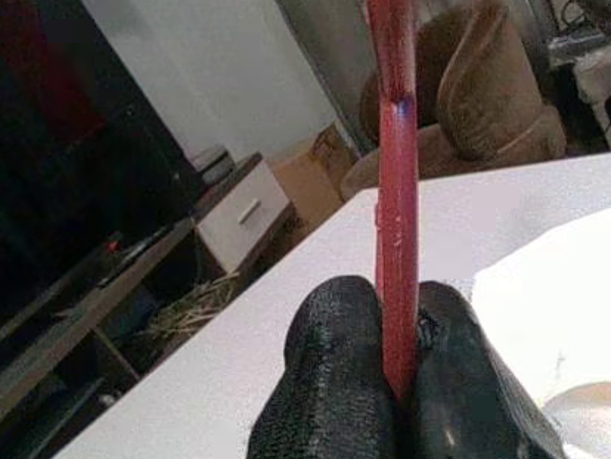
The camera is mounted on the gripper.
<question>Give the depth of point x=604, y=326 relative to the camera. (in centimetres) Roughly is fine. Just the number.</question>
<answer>25</answer>
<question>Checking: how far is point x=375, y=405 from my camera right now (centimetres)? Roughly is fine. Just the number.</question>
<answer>6</answer>
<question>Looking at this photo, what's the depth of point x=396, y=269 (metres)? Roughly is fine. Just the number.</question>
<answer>0.07</answer>
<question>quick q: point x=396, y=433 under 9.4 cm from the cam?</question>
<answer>Yes.</answer>
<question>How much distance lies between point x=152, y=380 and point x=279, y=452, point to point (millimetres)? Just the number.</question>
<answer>576</answer>
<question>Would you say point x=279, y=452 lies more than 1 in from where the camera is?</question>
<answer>Yes.</answer>
